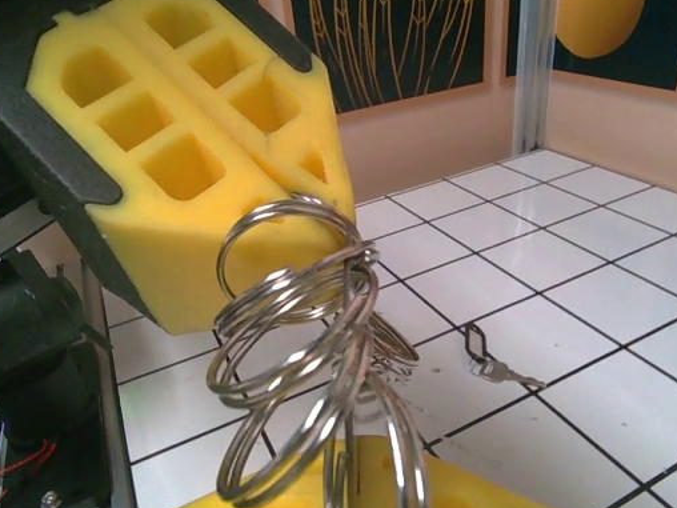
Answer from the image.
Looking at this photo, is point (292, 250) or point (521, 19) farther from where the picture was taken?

point (521, 19)

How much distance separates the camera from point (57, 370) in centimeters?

around 39.0 cm

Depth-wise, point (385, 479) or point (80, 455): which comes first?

point (385, 479)

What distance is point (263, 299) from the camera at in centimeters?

around 8.5 cm

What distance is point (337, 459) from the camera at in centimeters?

around 8.0 cm

